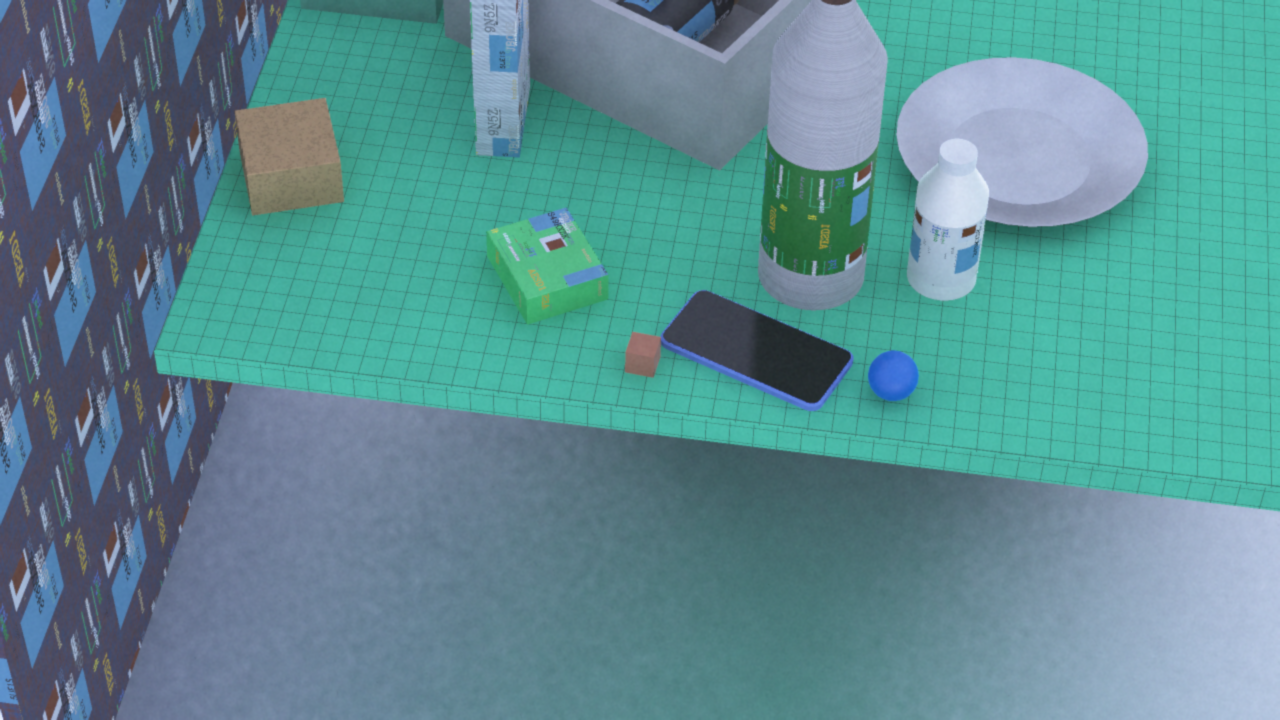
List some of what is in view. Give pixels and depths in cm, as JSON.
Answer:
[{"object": "box", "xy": [289, 156], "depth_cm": 221.6}, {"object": "phone", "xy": [757, 350], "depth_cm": 212.6}]

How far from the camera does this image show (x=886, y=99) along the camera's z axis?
234.8 cm

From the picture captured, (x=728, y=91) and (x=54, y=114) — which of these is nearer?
(x=728, y=91)

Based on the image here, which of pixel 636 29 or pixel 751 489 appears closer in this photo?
pixel 636 29

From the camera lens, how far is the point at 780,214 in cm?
210.8

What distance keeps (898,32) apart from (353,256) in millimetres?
557

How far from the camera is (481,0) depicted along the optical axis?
7.099 ft

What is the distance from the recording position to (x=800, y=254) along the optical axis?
83.66 inches

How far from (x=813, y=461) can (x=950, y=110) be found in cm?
86.5

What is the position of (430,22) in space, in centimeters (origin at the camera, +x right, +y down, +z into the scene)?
(-19.0, -30.6, 240.9)

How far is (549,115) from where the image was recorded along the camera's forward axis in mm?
2326

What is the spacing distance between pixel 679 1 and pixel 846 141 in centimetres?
34.5

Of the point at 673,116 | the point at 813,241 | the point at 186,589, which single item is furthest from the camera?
the point at 186,589

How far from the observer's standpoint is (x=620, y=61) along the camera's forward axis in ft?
7.455

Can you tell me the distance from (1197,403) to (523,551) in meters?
1.095

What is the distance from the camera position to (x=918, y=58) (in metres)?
2.386

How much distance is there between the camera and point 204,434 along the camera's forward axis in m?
3.085

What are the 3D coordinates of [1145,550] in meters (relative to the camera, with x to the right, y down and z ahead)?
(0.577, 0.217, 3.034)
